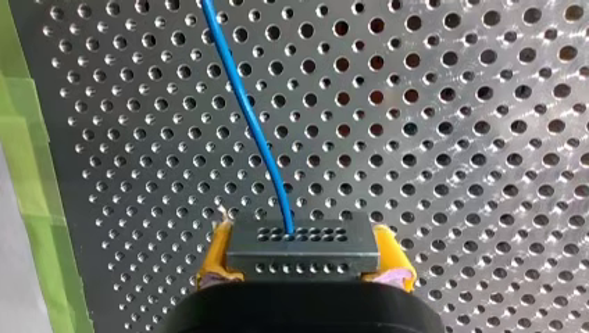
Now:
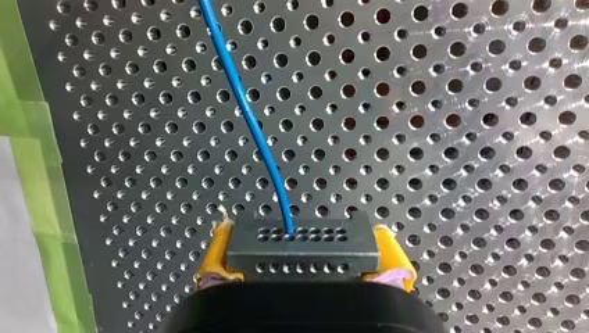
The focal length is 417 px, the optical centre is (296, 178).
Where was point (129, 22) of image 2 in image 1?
[123, 28]
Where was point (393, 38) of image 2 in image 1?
[387, 47]
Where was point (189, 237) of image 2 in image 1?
[185, 241]
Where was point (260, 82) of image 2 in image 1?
[255, 89]
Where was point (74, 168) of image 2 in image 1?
[68, 172]
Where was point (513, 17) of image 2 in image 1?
[504, 28]
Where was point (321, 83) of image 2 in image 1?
[316, 91]
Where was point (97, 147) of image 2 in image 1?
[93, 153]
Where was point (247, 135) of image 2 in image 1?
[243, 140]
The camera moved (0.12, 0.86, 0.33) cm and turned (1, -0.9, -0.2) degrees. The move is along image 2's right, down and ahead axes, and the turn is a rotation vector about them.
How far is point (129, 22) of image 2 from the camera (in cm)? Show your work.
In image 1: (123, 28)
Lens distortion: small
Without the rotation = (123, 28) rotated by (-1, 0.9, 0.2) degrees = (132, 37)
Disparity in y = 37 - 22 = 15 px
Pixels from centre = 37 - 178 = -141 px
Depth = (focal length * move down - pixels from centre * move ahead) / disparity = (417 * 0.86 - (-141) * 0.33) / 15 = (358.62 - (-46.53)) / 15 = 405.15 / 15 = 27.0 cm
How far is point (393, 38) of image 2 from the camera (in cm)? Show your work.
In image 1: (387, 47)
Lens distortion: small
Without the rotation = (387, 47) rotated by (-1, 0.9, 0.2) degrees = (394, 55)
Disparity in y = 55 - 38 = 17 px
Pixels from centre = 55 - 178 = -123 px
Depth = (focal length * move down - pixels from centre * move ahead) / disparity = (417 * 0.86 - (-123) * 0.33) / 17 = (358.62 - (-40.59)) / 17 = 399.21 / 17 = 23.5 cm
